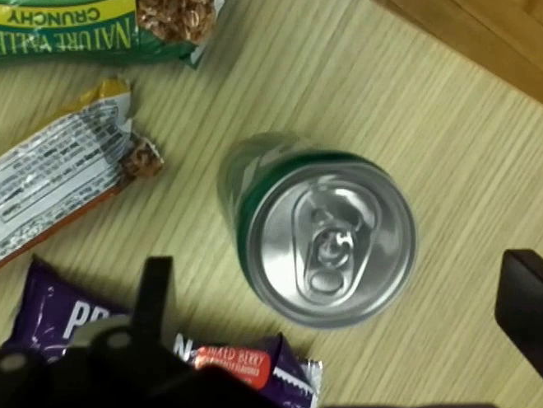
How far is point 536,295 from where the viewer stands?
0.144 m

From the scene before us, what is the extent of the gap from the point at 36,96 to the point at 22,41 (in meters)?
0.033

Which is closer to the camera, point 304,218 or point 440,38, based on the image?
point 304,218

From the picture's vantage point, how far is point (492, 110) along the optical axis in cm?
29.7

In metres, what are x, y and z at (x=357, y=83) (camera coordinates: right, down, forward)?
(0.039, -0.056, 0.285)

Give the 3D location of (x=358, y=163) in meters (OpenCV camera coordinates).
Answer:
(0.026, -0.012, 0.184)

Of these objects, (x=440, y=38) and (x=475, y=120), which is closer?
(x=475, y=120)

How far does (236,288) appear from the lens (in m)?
0.292

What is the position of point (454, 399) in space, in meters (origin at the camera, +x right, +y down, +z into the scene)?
(0.094, 0.102, 0.320)

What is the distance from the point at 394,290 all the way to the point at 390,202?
28mm

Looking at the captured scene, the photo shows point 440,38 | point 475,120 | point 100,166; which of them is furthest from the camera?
point 440,38

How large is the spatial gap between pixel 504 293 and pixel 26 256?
207mm

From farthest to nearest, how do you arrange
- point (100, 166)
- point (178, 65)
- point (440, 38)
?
point (440, 38) > point (178, 65) > point (100, 166)

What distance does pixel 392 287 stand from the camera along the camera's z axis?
193mm

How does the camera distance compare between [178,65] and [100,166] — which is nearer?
[100,166]

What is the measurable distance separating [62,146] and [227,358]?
11.8 centimetres

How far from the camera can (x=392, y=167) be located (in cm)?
29.5

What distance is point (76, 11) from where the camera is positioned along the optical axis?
237mm

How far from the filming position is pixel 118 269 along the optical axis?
0.281 metres

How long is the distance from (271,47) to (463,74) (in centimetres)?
9.2

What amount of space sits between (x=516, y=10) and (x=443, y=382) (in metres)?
0.954

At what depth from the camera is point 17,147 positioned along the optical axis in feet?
0.795

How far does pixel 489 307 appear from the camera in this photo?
0.314m
